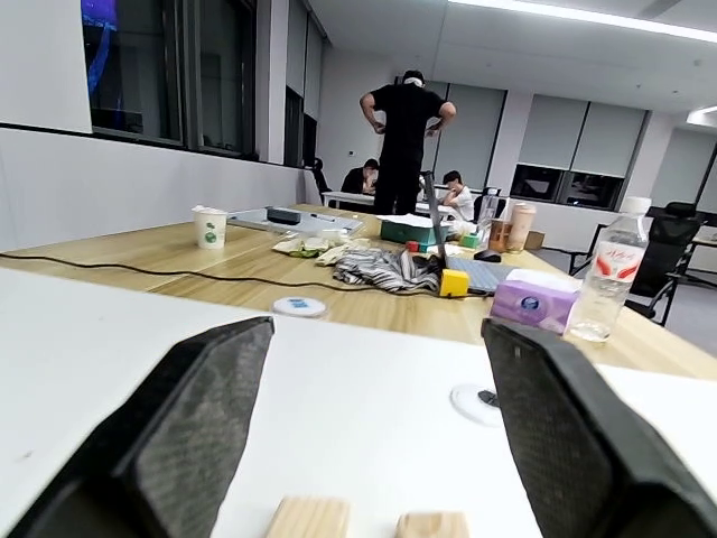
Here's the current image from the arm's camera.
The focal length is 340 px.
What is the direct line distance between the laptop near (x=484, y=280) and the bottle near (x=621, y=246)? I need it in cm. My estimate is 29.0 centimeters.
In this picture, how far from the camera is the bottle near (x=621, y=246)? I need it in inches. It's 19.4 inches away.
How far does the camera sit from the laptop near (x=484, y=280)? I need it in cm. Close to 75.9 centimeters.
